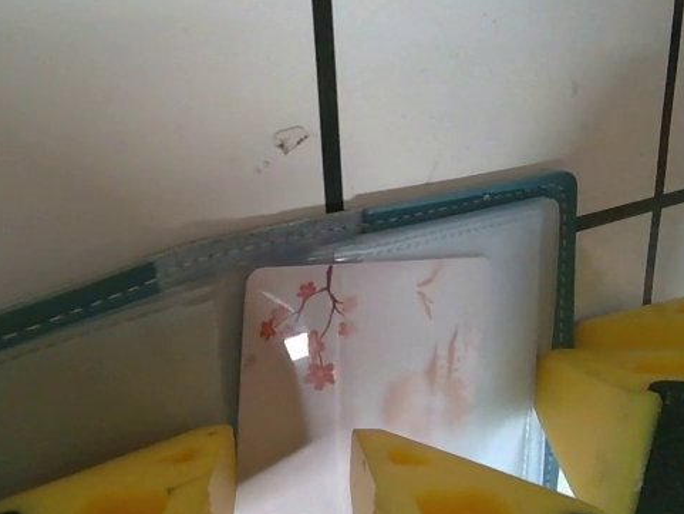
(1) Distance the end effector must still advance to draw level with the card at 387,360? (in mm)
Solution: 25 mm
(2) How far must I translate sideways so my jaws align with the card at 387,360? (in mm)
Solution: 20 mm to the right
